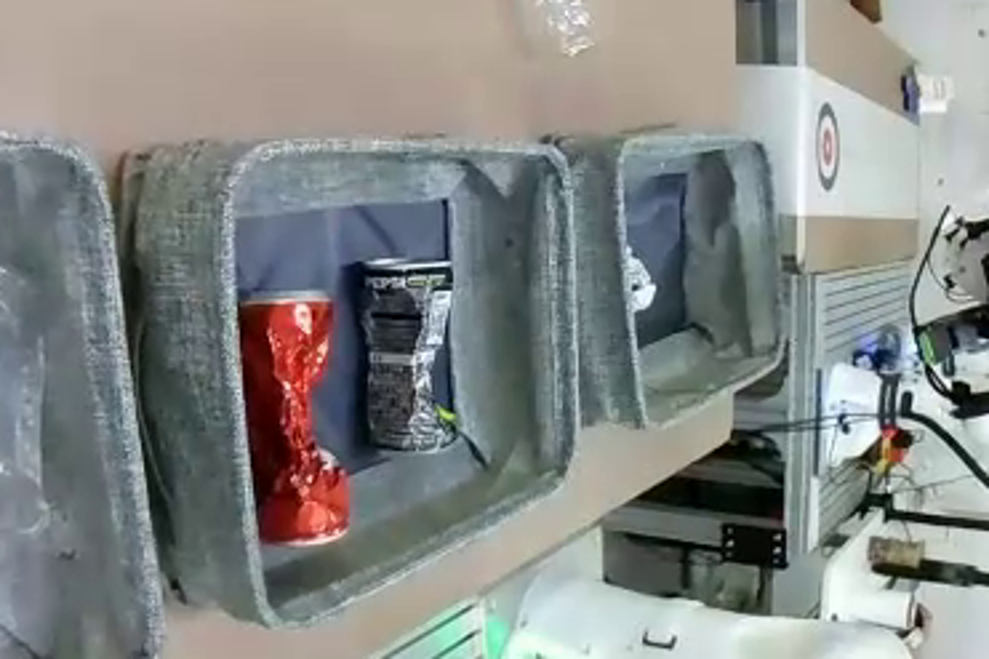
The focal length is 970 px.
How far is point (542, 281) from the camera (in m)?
0.61
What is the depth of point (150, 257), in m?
0.39
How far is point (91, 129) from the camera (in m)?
0.38
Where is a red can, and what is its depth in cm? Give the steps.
Pixel: (281, 326)
Endpoints: (283, 295), (305, 542)
Span in the image = sqrt((305 - 283)**2 + (542 - 295)**2) = 248 px
True span ~ 12.1 cm
Distance from the camera = focal length * true span / span in the image = 970 * 12.1 / 248 = 47.3 cm
